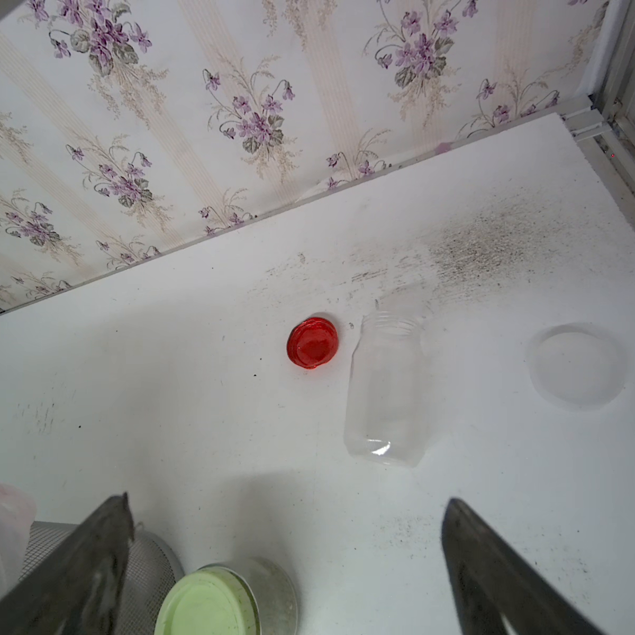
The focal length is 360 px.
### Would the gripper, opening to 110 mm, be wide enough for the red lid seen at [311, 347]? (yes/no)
yes

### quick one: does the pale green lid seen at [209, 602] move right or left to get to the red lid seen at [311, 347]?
right

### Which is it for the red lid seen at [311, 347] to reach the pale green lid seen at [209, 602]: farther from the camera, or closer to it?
closer

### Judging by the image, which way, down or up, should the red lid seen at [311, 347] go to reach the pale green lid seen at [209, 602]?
down

